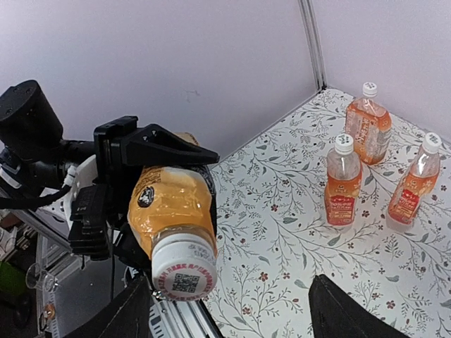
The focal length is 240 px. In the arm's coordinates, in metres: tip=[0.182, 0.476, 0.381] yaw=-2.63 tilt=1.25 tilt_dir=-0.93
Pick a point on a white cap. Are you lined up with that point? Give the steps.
White cap: at (184, 260)
Going straight down, the gripper lands at: (308, 334)
Gap right in the image ≈ -0.012 m
Gap up in the image ≈ 0.009 m
Image right, in the arm's axes = (cos(yaw), sin(yaw)) = (cos(-2.63), sin(-2.63)) = (-0.872, -0.490)
Image up, in the arm's axes = (-sin(yaw), cos(yaw)) = (0.490, -0.872)
Move = gap right · image right + gap up · image up = -0.012 · (-0.872, -0.490) + 0.009 · (0.490, -0.872) = (0.015, -0.002) m
Goal = tip + move = (0.182, 0.476) + (0.015, -0.002) = (0.197, 0.474) m
Length of the move = √(0.015² + (-0.002)²) = 0.015 m
Lined up (within 0.02 m)? 0.015 < 0.02, so yes
